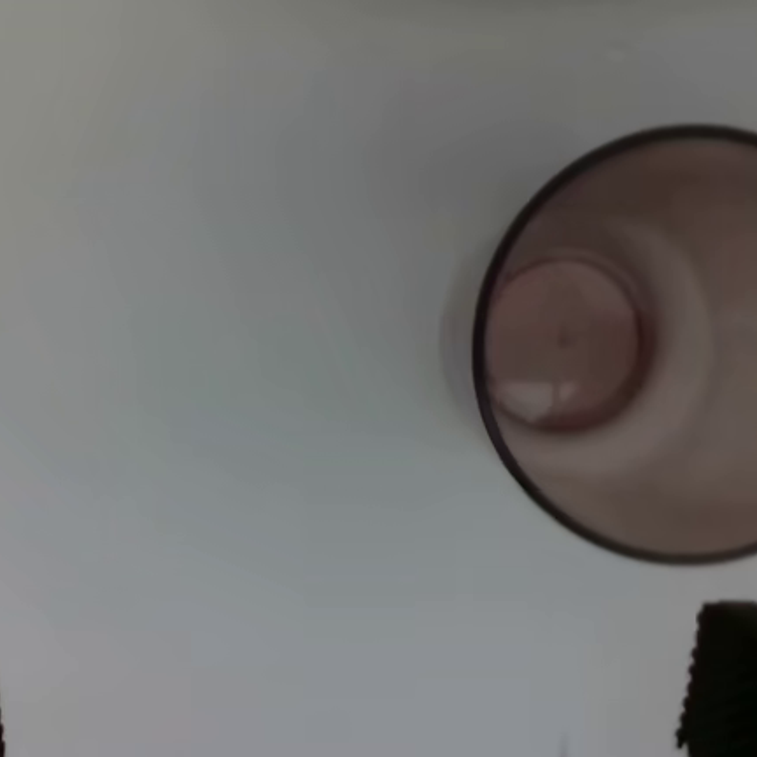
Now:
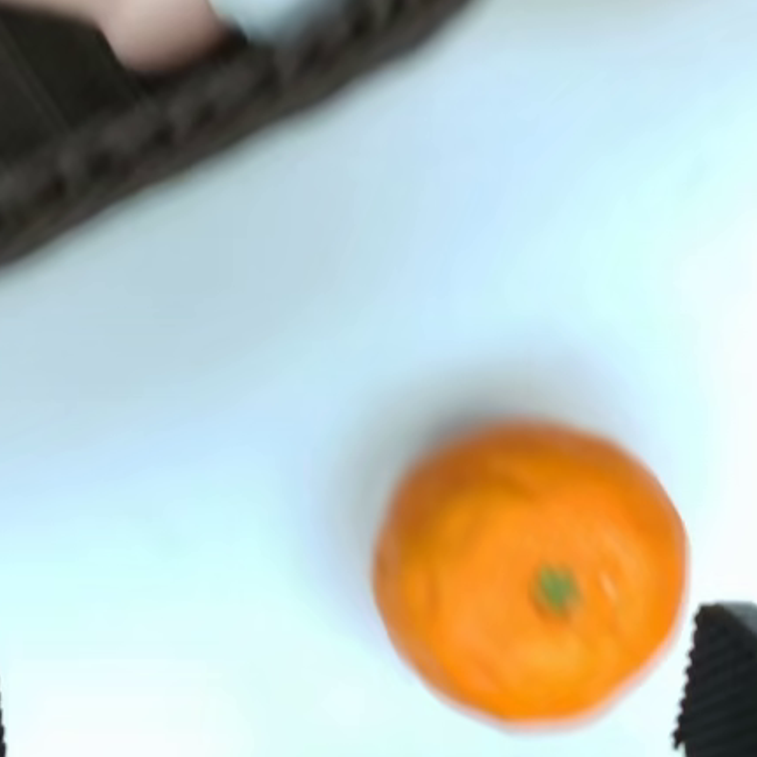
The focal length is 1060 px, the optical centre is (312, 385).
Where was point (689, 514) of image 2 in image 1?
out of view
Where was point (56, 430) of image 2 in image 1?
out of view
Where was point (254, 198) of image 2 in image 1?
out of view
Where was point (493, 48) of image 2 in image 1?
out of view
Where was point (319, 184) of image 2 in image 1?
out of view
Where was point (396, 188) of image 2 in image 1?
out of view
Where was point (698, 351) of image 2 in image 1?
out of view
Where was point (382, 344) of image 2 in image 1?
out of view
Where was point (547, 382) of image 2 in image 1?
out of view
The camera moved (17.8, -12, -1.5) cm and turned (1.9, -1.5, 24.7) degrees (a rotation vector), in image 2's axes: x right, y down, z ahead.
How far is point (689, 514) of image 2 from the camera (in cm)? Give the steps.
Same point in image 1: out of view, so can't triangulate
Depth by eye ~ 27.7 cm
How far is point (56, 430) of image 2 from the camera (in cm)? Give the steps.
Same point in image 1: out of view, so can't triangulate
Depth by eye ~ 27.9 cm
